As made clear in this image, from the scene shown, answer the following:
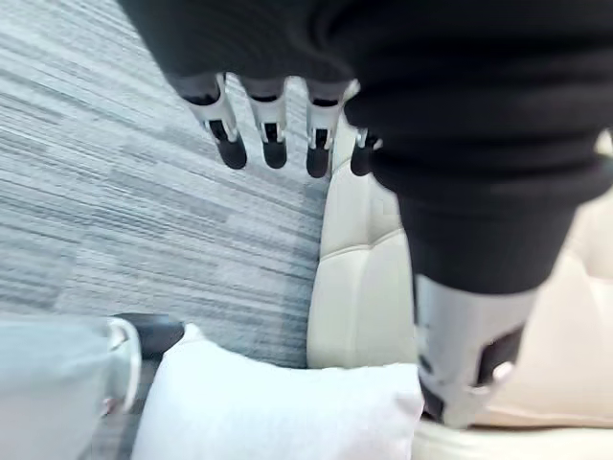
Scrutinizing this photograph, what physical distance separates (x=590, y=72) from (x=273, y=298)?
2.169 ft

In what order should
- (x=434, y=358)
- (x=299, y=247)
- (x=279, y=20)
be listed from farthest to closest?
(x=299, y=247) → (x=434, y=358) → (x=279, y=20)

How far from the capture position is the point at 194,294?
1.903ft

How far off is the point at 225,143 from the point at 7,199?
1.735ft

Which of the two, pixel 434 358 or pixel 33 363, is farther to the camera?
pixel 33 363

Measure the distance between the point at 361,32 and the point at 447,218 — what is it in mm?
35

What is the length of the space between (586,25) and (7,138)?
2.298 ft

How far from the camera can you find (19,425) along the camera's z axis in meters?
0.213

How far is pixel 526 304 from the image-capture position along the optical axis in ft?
0.210

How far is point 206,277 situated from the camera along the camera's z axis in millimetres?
601

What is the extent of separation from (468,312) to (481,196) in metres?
0.029

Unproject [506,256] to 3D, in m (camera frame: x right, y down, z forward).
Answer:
(0.036, 0.003, 0.055)

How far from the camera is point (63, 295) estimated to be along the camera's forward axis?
465 mm

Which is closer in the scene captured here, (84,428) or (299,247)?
(84,428)

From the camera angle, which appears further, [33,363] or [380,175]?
[33,363]

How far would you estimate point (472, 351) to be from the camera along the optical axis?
0.071m

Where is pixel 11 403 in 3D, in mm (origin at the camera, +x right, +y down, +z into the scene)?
(-242, 132, 225)

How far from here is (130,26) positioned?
0.619 m

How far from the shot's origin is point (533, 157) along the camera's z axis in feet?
0.156

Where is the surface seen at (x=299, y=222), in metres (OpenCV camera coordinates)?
(-0.038, -0.042, 0.748)

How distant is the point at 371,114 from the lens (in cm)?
5.4

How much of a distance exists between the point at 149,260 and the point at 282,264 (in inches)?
10.97

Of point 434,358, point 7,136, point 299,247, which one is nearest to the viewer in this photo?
point 434,358
